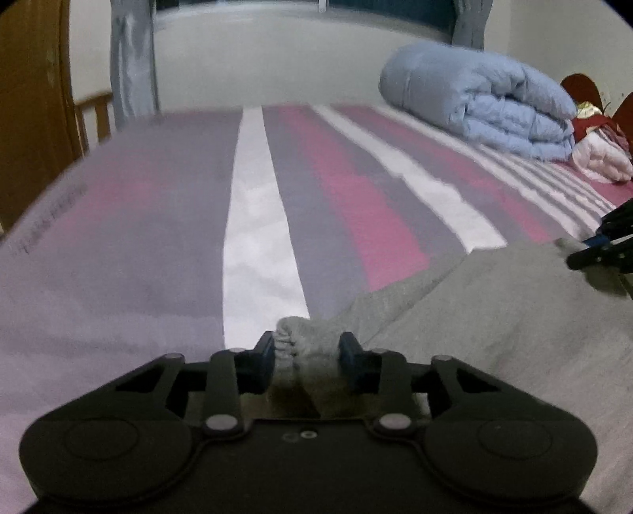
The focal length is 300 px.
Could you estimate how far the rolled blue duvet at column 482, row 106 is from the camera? 517 mm
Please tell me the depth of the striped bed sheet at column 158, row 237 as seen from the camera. 230 mm
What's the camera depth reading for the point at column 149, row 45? 817 mm
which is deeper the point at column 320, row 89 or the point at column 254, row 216 The point at column 320, row 89
